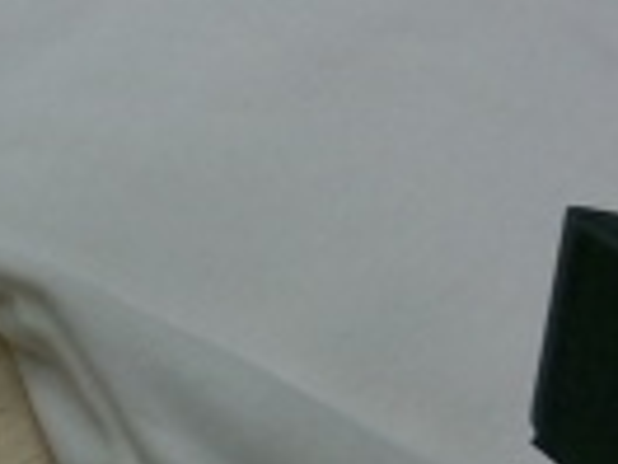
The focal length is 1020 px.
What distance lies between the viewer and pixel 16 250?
0.465ft

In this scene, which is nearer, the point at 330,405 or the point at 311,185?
the point at 330,405

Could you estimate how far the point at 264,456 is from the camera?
0.426ft

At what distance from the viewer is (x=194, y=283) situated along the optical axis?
0.147m

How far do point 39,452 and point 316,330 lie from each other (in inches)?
1.63

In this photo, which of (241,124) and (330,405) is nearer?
(330,405)

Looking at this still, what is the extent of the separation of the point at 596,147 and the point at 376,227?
0.134 feet

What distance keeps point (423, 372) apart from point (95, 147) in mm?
60

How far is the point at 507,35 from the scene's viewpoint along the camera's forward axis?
193 mm

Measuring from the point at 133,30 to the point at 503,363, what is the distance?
85mm

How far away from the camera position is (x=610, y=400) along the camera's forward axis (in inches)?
3.85

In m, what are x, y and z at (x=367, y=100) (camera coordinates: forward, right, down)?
(0.177, 0.009, -0.022)

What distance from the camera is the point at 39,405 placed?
13.1 cm

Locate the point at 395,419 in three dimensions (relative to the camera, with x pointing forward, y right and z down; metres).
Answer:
(0.138, 0.010, 0.024)

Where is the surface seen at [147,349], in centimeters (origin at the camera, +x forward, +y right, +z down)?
(13.6, -2.2, 1.6)

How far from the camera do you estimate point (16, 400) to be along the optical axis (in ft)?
0.434

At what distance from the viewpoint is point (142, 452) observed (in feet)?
0.418

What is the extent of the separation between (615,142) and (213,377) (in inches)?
3.17

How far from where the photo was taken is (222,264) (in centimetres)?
15.0

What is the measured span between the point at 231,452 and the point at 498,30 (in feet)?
0.327
